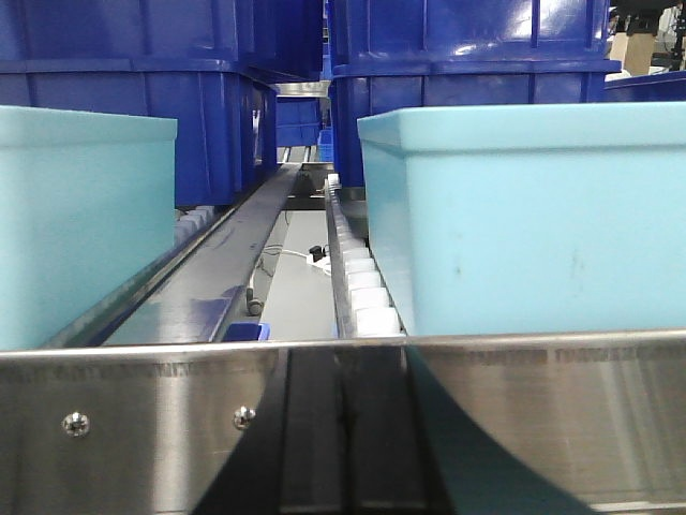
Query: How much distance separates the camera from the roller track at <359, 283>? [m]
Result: 0.373 m
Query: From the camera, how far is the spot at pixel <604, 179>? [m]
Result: 0.237 m
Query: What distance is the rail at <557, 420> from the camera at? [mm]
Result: 222 mm
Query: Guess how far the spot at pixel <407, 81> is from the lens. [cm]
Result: 65.6 cm
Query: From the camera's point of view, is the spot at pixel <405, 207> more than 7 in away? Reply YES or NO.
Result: YES
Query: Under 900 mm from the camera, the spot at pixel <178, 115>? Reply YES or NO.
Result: YES
